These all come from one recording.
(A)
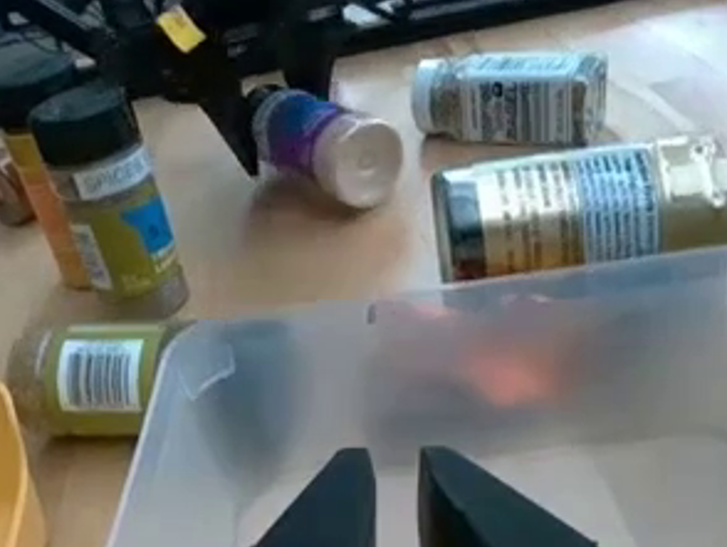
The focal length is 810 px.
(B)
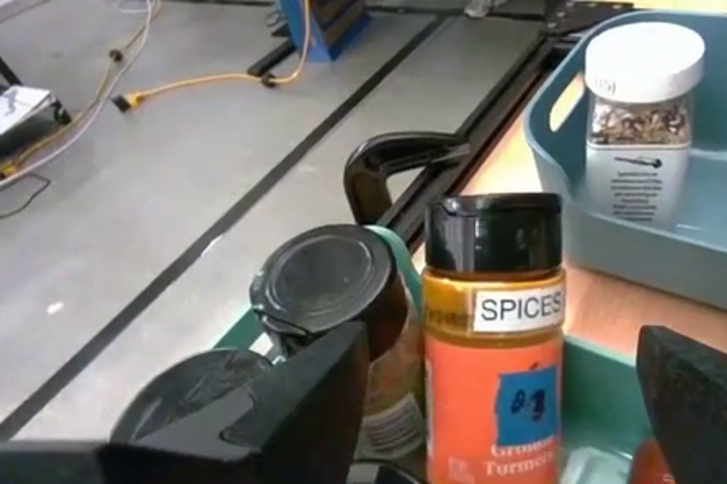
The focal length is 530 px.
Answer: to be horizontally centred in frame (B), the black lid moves left.
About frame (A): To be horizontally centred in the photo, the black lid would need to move right.
